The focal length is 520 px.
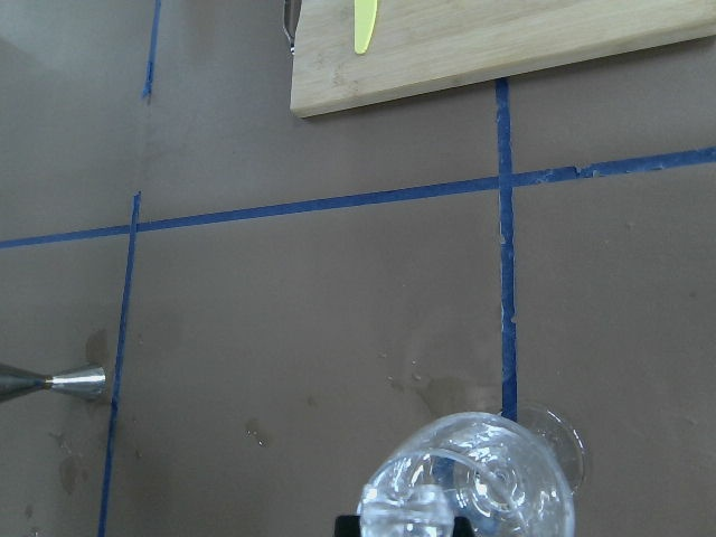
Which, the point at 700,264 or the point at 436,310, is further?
the point at 436,310

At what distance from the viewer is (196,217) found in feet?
1.73

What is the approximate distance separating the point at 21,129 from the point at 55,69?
0.310ft

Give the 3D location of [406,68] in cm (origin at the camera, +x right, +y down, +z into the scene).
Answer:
(3.9, -16.2, 42.3)

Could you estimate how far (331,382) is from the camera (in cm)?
42.5

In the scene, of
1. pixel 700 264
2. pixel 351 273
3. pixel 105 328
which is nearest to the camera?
pixel 700 264

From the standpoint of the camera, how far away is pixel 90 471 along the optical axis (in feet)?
1.76

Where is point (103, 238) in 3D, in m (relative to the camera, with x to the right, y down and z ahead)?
(-0.291, -0.032, 0.589)

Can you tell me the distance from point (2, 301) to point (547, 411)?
2.178ft

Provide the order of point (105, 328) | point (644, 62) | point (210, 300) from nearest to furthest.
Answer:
point (644, 62), point (210, 300), point (105, 328)

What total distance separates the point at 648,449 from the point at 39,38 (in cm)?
86.6

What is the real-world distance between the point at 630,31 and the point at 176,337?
46.0 centimetres

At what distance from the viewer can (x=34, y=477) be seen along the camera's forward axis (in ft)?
1.89

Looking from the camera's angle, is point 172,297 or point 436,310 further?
point 172,297

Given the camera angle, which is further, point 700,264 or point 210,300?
point 210,300

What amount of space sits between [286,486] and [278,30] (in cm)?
42.8

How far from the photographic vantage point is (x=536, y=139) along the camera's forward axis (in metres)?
0.38

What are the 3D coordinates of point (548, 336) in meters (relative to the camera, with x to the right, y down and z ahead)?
(0.130, 0.048, 0.355)

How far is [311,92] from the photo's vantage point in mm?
464

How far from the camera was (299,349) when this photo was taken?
0.44 metres

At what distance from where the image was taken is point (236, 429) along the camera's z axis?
0.46 meters

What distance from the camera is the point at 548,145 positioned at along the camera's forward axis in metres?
0.38

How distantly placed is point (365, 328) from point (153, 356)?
239 mm
